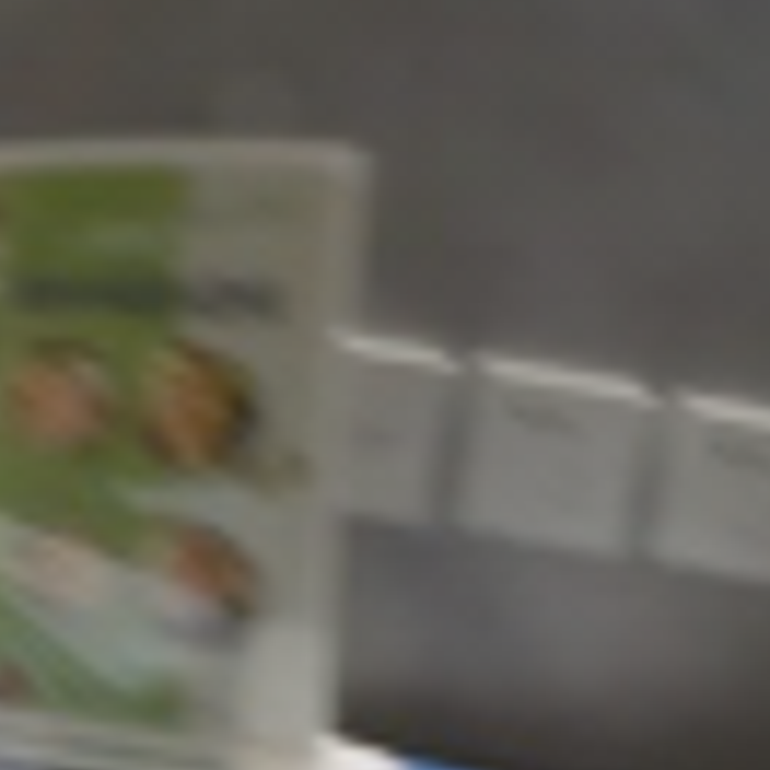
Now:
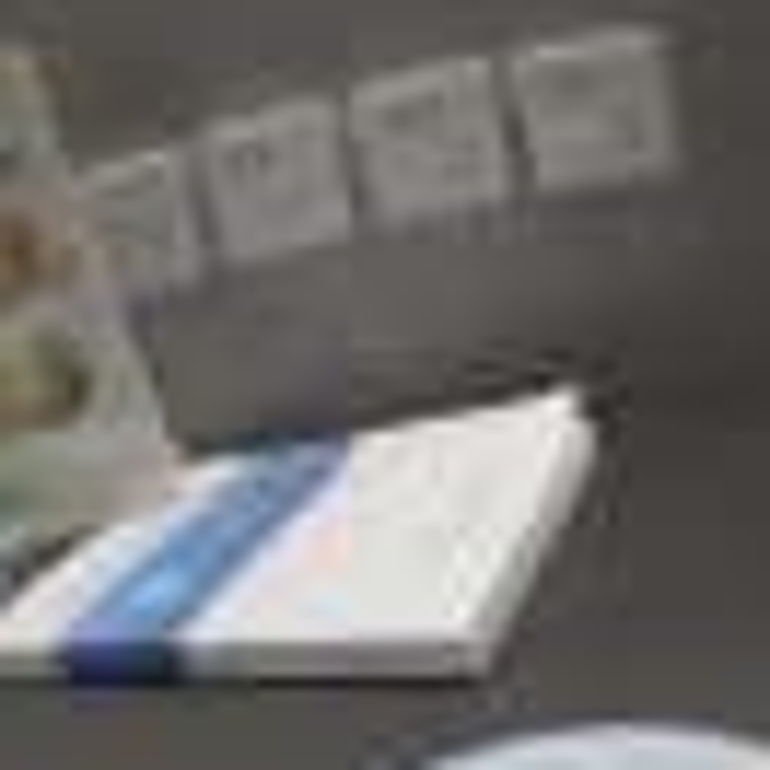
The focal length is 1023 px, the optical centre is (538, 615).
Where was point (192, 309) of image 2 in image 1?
[389, 553]
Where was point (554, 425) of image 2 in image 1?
out of view
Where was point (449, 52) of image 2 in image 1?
out of view
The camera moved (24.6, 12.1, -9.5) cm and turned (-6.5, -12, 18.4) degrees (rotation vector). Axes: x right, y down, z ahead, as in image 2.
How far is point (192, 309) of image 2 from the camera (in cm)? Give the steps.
Same point in image 1: (389, 553)
Lens distortion: too large to triangulate
Depth ~ 64.3 cm
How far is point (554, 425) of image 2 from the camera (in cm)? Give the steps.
Same point in image 1: out of view, so can't triangulate
Depth ~ 54.3 cm
